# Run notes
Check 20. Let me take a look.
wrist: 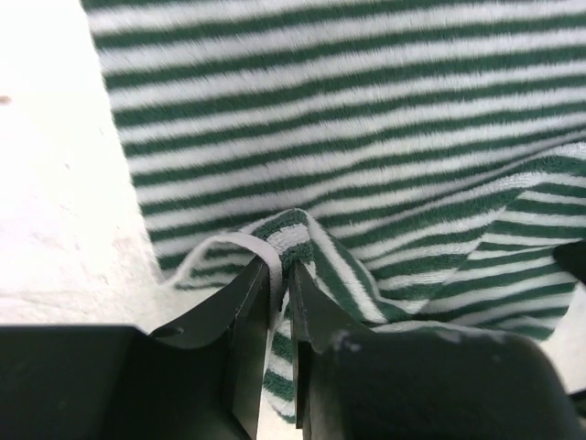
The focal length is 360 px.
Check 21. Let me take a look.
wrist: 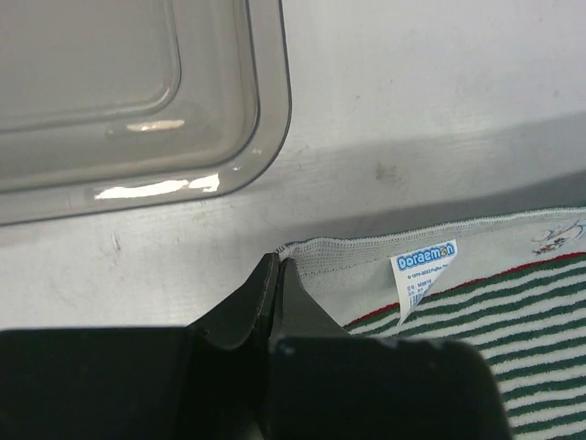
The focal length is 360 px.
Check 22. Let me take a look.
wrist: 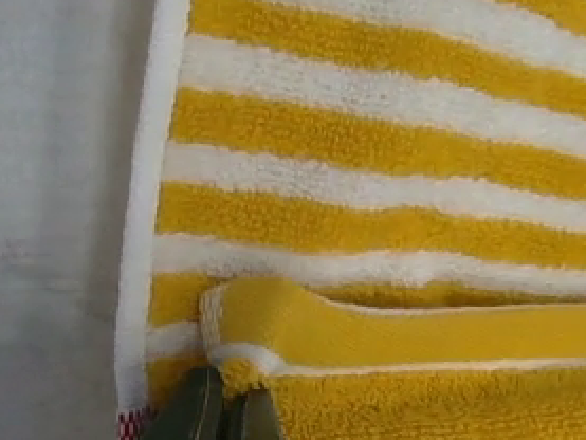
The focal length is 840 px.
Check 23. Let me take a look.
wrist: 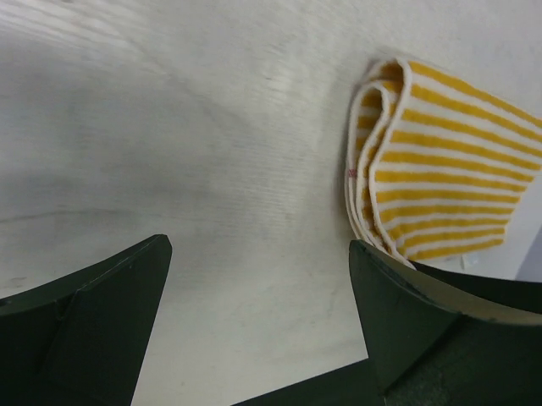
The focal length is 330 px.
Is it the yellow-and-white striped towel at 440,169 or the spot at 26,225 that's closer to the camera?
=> spot at 26,225
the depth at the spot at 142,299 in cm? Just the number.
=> 11.9
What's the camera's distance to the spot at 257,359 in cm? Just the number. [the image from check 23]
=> 28.9
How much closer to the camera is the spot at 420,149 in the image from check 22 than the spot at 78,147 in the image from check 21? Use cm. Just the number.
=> 7.0
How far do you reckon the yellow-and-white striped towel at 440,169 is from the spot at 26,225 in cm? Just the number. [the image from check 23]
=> 31.6
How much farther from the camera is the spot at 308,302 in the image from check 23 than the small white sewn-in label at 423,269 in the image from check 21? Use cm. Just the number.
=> 11.7
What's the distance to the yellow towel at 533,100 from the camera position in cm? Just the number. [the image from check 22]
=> 17.8
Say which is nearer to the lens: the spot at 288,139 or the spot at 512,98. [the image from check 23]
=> spot at 288,139
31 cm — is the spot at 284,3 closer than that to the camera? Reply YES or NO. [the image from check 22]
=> YES.
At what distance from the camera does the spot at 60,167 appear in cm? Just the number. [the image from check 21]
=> 23.6
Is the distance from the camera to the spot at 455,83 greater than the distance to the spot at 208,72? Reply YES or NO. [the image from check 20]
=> YES.
